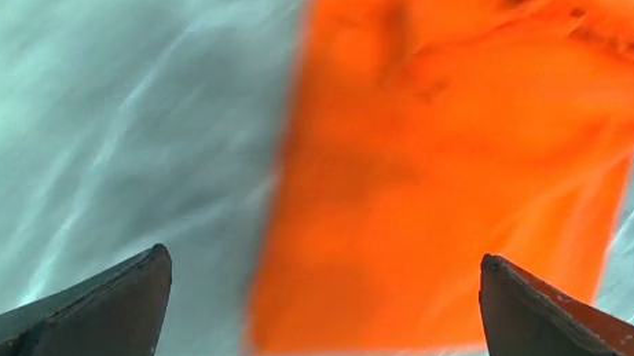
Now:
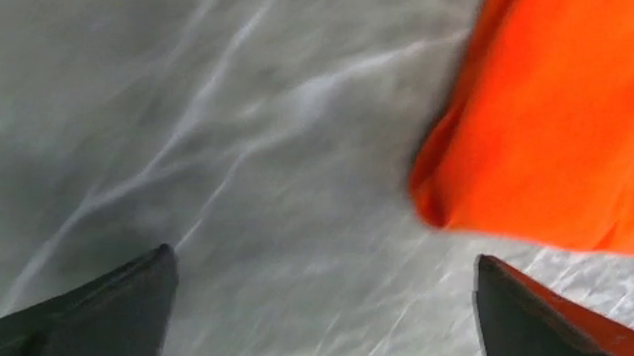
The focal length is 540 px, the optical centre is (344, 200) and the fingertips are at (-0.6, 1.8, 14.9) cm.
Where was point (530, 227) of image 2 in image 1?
[335, 344]
